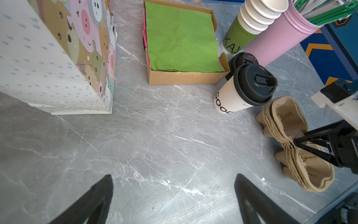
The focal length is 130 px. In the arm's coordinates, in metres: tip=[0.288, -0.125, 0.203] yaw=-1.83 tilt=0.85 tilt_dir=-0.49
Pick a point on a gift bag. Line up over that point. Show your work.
Gift bag: at (48, 67)
Spot straight below the gripper: (153, 166)
Gap right in the image ≈ -0.123 m
Gap up in the image ≈ 0.097 m
Image right, in the arm's axes = (cos(yaw), sin(yaw)) = (cos(-1.83), sin(-1.83)) = (-0.256, -0.967)
Image up, in the arm's axes = (-sin(yaw), cos(yaw)) = (0.967, -0.256)
Move = gap right × image right + gap up × image up = -0.123 × (-0.256, -0.967) + 0.097 × (0.967, -0.256) = (0.125, 0.094) m
Target = tip + move = (0.288, -0.125) + (0.125, 0.094) = (0.413, -0.031) m
Distance to move = √(0.125² + 0.094²) = 0.156 m
Lined up to begin with (within 0.02 m)? 0.156 ≥ 0.02, so no
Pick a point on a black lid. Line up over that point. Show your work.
Black lid: at (255, 85)
Spot straight below the gripper: (153, 166)
Gap right in the image ≈ 0.176 m
Gap up in the image ≈ 0.139 m
Image right, in the arm's axes = (cos(yaw), sin(yaw)) = (cos(-1.83), sin(-1.83)) = (-0.256, -0.967)
Image up, in the arm's axes = (-sin(yaw), cos(yaw)) = (0.967, -0.256)
Move = gap right × image right + gap up × image up = 0.176 × (-0.256, -0.967) + 0.139 × (0.967, -0.256) = (0.089, -0.206) m
Target = tip + move = (0.288, -0.125) + (0.089, -0.206) = (0.377, -0.331) m
Distance to move = √(0.089² + (-0.206)²) = 0.224 m
Lined up to begin with (within 0.02 m)? 0.224 ≥ 0.02, so no
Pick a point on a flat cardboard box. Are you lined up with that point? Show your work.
Flat cardboard box: at (184, 78)
Spot straight below the gripper: (153, 166)
Gap right in the image ≈ 0.063 m
Gap up in the image ≈ 0.191 m
Image right, in the arm's axes = (cos(yaw), sin(yaw)) = (cos(-1.83), sin(-1.83)) = (-0.256, -0.967)
Image up, in the arm's axes = (-sin(yaw), cos(yaw)) = (0.967, -0.256)
Move = gap right × image right + gap up × image up = 0.063 × (-0.256, -0.967) + 0.191 × (0.967, -0.256) = (0.169, -0.110) m
Target = tip + move = (0.288, -0.125) + (0.169, -0.110) = (0.457, -0.235) m
Distance to move = √(0.169² + (-0.110)²) = 0.202 m
Lined up (within 0.02 m)? 0.202 ≥ 0.02, so no
